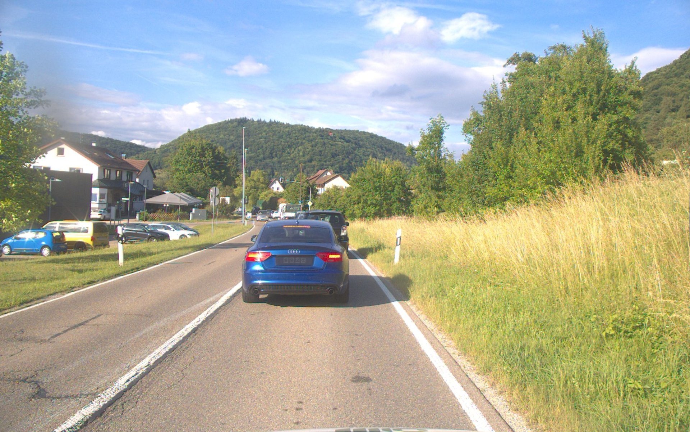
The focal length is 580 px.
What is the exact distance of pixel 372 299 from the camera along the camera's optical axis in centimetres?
1044

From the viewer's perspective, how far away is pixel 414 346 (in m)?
6.85

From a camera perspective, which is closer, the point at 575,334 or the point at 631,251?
the point at 575,334

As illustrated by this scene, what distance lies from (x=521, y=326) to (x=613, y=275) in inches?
98.7

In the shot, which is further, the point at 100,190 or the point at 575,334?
the point at 100,190

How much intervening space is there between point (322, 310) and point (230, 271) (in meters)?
6.53

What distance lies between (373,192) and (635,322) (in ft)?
169

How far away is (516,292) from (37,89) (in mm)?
18261

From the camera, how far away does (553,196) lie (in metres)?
17.7

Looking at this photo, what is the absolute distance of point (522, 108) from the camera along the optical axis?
26577mm

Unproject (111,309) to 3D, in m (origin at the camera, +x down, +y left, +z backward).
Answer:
(1.44, 3.75, -9.07)

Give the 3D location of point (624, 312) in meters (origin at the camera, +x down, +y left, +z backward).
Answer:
(1.16, -3.31, -7.03)

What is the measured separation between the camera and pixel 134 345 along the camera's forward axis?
262 inches

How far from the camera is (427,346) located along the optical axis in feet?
22.1

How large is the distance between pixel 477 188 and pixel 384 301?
1470 cm

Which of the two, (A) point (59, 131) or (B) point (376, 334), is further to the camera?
(A) point (59, 131)

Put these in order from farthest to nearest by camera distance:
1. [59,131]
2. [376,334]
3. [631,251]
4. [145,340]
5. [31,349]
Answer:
[59,131] > [631,251] > [376,334] > [145,340] > [31,349]

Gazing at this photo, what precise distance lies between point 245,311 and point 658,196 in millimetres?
9109

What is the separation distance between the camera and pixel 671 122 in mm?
56638

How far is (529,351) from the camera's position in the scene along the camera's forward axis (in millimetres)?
5957

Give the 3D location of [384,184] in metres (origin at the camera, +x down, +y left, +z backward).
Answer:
(-2.64, -3.37, -57.25)

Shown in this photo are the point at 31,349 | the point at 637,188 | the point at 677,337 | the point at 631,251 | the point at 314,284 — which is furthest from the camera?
the point at 637,188

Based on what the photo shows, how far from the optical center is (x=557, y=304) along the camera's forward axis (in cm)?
836
